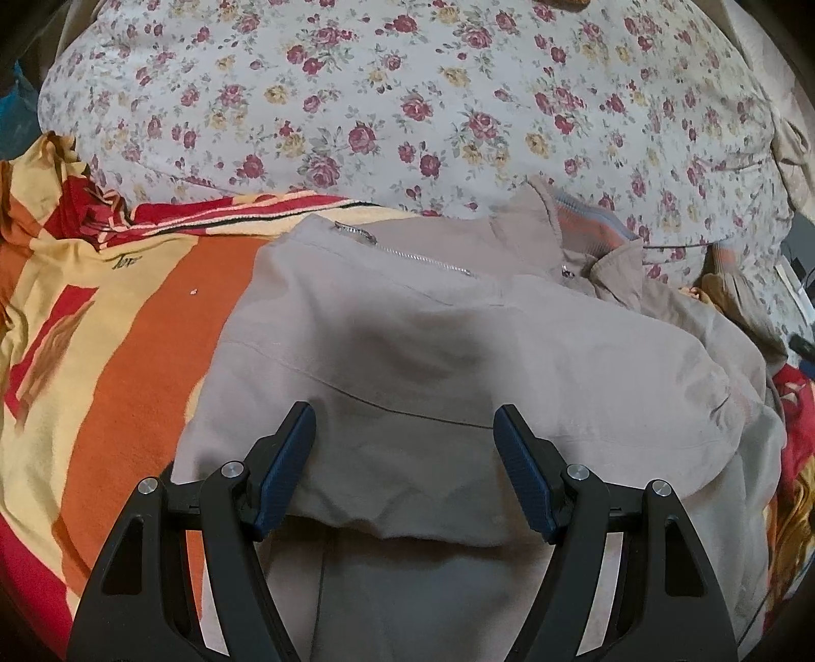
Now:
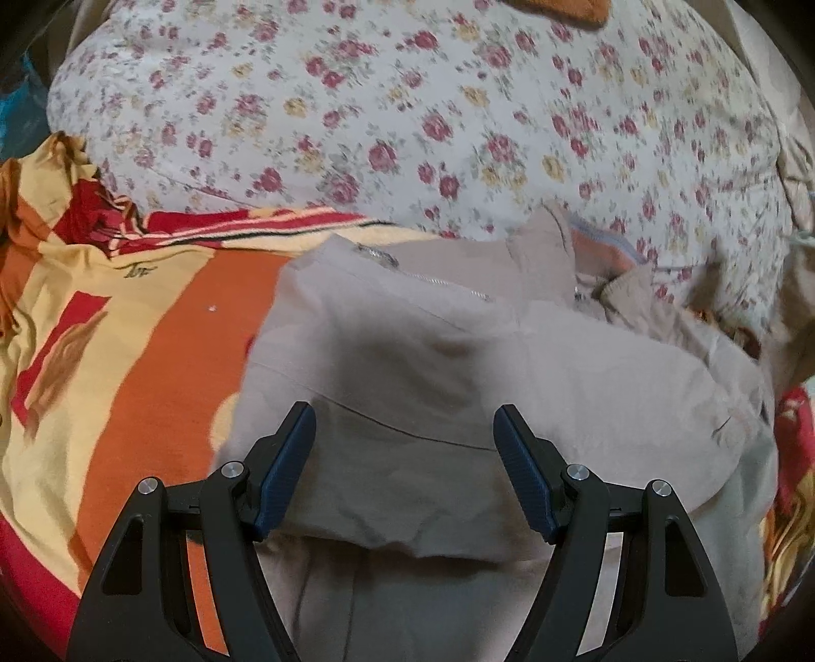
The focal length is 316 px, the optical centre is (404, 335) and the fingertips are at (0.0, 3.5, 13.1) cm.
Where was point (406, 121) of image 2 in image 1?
[385, 102]
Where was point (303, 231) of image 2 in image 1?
[285, 215]
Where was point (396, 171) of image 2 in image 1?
[376, 152]
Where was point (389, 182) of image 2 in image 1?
[370, 163]
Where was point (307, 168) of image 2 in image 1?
[289, 153]
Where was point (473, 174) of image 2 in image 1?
[454, 153]
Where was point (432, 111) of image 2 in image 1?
[411, 92]
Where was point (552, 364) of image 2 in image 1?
[536, 338]
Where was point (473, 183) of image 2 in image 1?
[454, 161]
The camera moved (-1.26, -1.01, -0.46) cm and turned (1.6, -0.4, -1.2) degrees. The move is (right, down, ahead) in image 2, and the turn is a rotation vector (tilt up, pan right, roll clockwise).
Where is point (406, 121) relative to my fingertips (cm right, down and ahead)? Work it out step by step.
In image 1: (385, 102)
Lens distortion: too large to triangulate
Depth ≈ 24.2 cm
Right of the camera ≈ 0.2 cm
Down from the camera ≈ -19.7 cm
Offset = (right, down, depth) - fingertips = (0.2, -19.7, 24.2) - (0.0, 3.5, 13.1) = (0.2, -23.2, 11.1) cm
Between the fingers? no
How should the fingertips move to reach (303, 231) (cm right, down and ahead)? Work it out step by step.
In image 1: (285, 215)
Lens distortion: too large to triangulate
Depth ≈ 26.8 cm
Right of the camera ≈ -9.2 cm
Down from the camera ≈ -9.5 cm
Offset = (right, down, depth) - fingertips = (-9.2, -9.5, 26.8) - (0.0, 3.5, 13.1) = (-9.2, -13.0, 13.7) cm
Between the fingers? no
